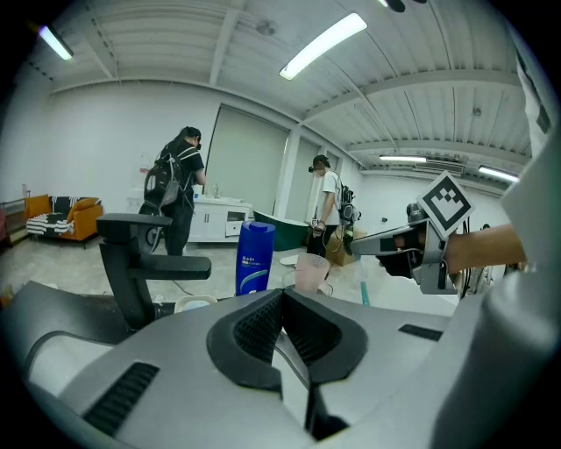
[request] Please identify which of the pink cup seen at (311, 272) and the spot at pixel (262, 189) is nearest the camera.
[reply] the pink cup seen at (311, 272)
[request] Is the spot at pixel (307, 263) further back in the scene than the spot at pixel (390, 215)? Reply YES or NO.
[reply] NO
[request] Along the viewing direction, how far away is the spot at pixel (286, 124)? Roughly is fine.
[reply] 2.5 metres
[request] Depth check: which is nearer the camera, the spot at pixel (330, 157) or the spot at pixel (292, 174)?
[reply] the spot at pixel (292, 174)
[request] camera to the spot at pixel (209, 229) distance pls
Roughly is fine.
[reply] 1.8 metres
